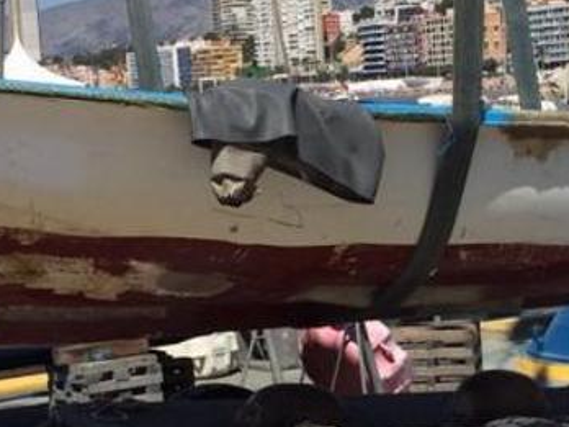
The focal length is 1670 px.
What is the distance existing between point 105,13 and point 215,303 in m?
3.30

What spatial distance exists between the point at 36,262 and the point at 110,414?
1.10 m

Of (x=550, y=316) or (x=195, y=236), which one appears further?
(x=550, y=316)

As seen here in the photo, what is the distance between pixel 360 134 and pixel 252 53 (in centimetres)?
269

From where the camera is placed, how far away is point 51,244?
4740 millimetres

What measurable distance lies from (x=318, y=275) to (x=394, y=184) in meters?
0.38

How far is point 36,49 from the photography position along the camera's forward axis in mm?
9644

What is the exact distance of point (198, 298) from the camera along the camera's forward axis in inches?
203

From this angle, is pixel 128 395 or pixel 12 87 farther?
pixel 128 395

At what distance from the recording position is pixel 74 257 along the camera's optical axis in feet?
15.8

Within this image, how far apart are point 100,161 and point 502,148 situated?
135 centimetres

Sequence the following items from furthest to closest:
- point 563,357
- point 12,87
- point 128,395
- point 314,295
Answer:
point 563,357 → point 128,395 → point 314,295 → point 12,87

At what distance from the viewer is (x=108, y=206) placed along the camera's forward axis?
4.73 meters

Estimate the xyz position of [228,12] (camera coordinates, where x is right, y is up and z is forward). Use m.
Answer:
(-0.30, 1.06, 8.78)

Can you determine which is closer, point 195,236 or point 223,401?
point 195,236

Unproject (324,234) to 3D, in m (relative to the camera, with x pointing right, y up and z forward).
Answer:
(0.12, -0.06, 5.05)

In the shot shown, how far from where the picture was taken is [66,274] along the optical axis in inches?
191

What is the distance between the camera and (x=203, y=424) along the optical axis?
5.70 m

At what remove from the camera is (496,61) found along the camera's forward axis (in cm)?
824

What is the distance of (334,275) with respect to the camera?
5.22 m

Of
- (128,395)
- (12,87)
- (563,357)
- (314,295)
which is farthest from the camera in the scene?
(563,357)

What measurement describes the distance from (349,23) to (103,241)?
9181mm

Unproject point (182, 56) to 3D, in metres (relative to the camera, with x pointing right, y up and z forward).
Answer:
(-0.44, 0.68, 7.27)
